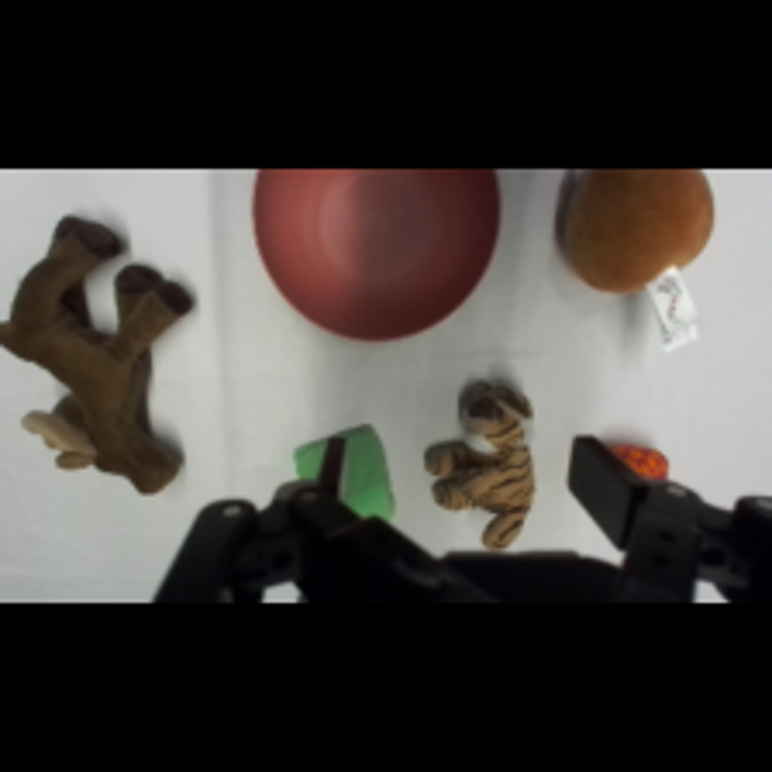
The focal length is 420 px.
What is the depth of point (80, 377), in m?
0.338
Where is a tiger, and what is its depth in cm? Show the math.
Position in the image: (484, 463)
Edges: (425, 463), (532, 463)
Size in the image = 532 - 425 = 107 px
True size ≈ 9.7 cm
Distance from the camera = focal length * true size / size in the image = 420 * 9.7 / 107 = 38.1 cm
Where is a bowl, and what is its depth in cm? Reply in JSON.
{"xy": [377, 246], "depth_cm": 35.3}
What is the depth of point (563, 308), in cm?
37.3
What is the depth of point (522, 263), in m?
0.362
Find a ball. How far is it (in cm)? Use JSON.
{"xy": [642, 460], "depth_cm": 37.0}
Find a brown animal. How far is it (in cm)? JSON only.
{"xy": [94, 353], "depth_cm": 33.6}
